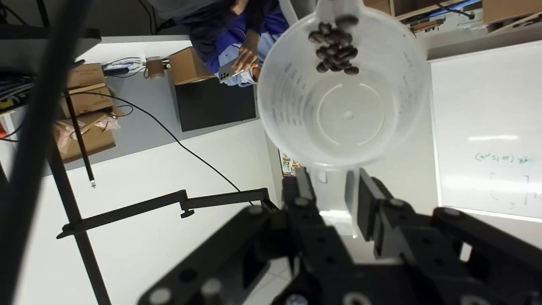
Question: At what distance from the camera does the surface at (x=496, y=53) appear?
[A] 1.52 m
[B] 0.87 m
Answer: A

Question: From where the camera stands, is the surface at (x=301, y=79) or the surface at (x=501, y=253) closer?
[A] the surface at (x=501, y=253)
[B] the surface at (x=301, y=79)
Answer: A

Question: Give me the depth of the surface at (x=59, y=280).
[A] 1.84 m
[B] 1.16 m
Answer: A

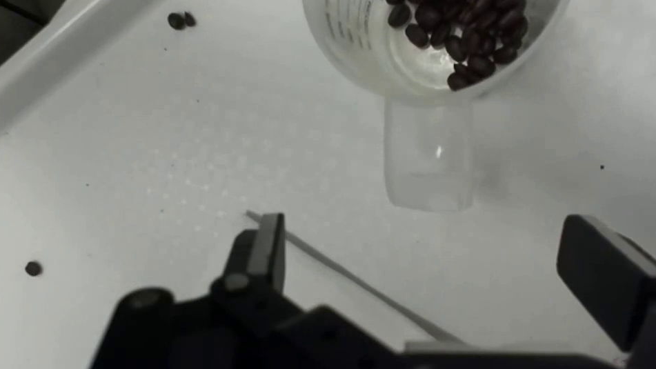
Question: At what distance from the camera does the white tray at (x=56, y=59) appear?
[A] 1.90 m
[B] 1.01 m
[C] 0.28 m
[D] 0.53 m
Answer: C

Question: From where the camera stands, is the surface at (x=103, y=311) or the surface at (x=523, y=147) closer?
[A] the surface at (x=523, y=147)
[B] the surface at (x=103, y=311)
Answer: A

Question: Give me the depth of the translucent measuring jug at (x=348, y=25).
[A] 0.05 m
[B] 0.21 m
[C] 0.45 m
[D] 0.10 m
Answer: B

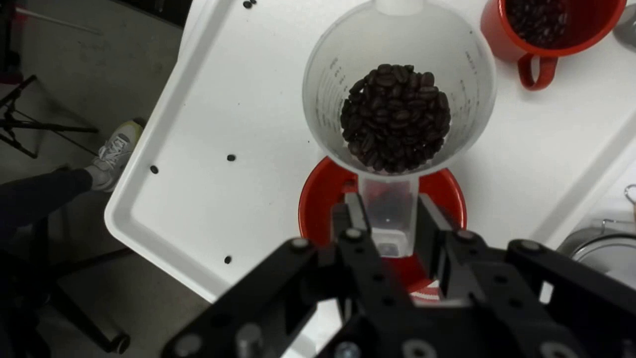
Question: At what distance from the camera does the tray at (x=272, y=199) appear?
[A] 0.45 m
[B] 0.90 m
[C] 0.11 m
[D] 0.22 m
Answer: A

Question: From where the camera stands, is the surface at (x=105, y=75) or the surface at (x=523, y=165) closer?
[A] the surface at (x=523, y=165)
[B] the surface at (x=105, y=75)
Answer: A

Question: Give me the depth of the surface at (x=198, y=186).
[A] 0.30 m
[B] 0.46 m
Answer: B

